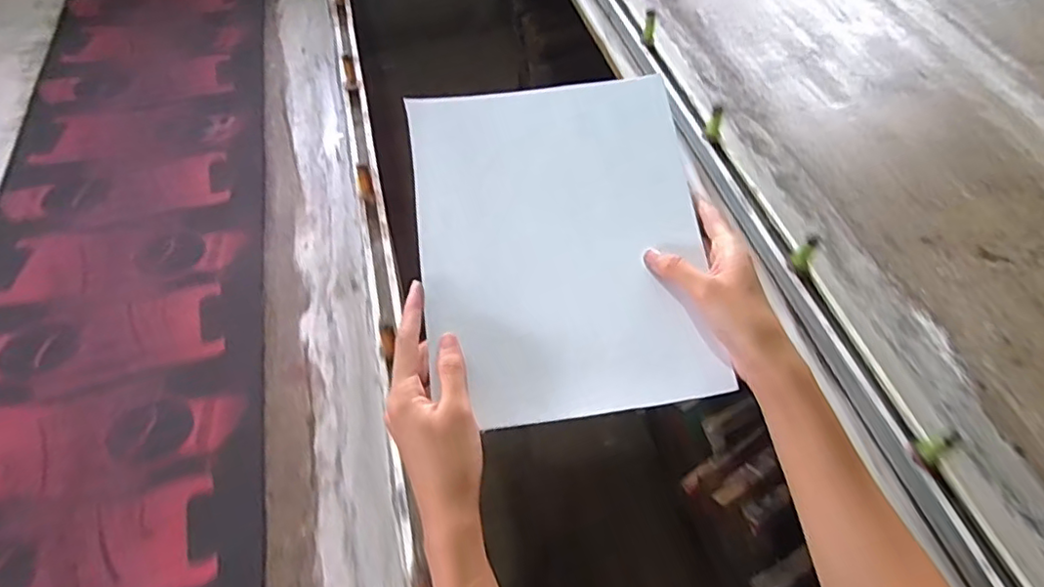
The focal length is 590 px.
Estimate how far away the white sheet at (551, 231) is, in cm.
42.9
